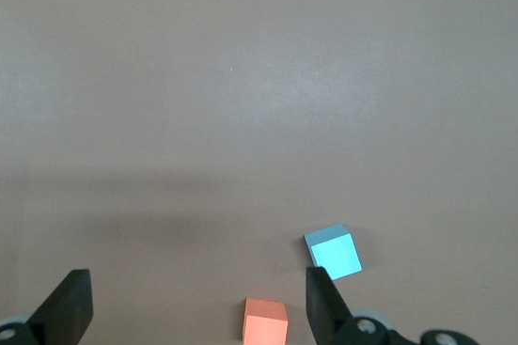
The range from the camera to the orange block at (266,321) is 54.7 centimeters.
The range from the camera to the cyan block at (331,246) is 53.6 centimeters.
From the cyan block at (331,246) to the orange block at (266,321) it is 15.1 centimeters.
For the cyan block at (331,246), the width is 6.5 centimeters.
